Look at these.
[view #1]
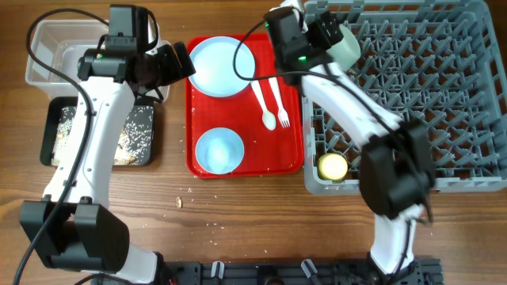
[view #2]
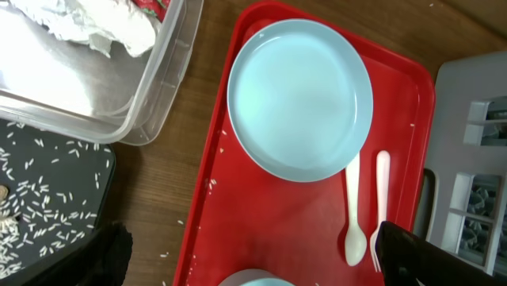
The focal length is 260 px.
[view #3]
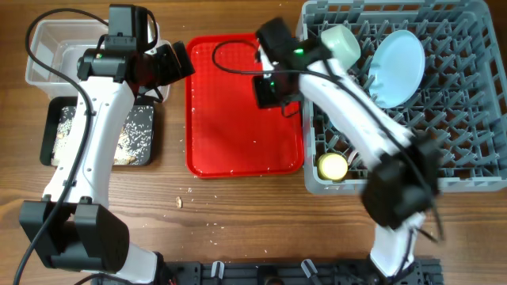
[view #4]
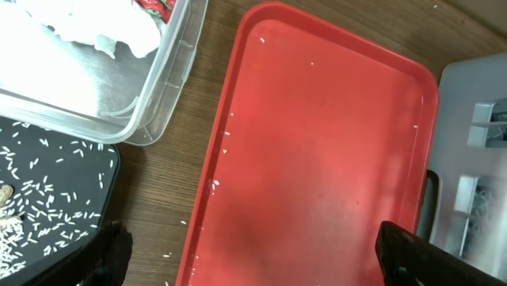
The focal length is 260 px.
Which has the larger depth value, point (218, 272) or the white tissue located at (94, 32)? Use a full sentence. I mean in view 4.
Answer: Of point (218, 272) and the white tissue located at (94, 32), the one with the larger depth is point (218, 272).
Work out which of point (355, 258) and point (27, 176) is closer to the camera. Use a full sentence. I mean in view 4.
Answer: Looking at point (355, 258) and point (27, 176), what sits nearer the lens is point (27, 176).
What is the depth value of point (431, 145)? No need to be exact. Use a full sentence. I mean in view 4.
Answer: From where the picture was taken, point (431, 145) is about 0.36 m away.
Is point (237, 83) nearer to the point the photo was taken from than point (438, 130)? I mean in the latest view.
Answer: Yep.
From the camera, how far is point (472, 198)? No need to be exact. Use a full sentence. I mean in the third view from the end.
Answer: Point (472, 198) appears at a camera distance of 0.31 m.
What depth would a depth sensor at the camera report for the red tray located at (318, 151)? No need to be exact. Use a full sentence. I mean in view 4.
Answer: The distance from the camera to the red tray located at (318, 151) is 0.32 m.
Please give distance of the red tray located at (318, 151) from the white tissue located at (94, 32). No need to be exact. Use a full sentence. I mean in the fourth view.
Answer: The 3D distance between the red tray located at (318, 151) and the white tissue located at (94, 32) comes to 0.26 m.
